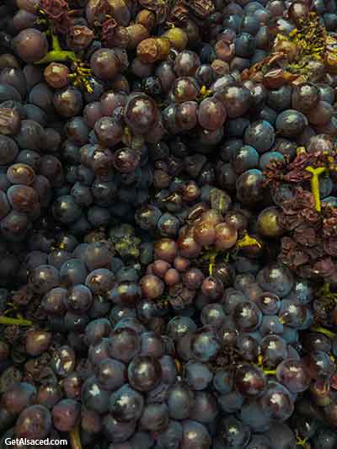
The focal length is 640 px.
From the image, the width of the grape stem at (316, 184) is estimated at three millimetres.
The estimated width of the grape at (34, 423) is fifteen millimetres.
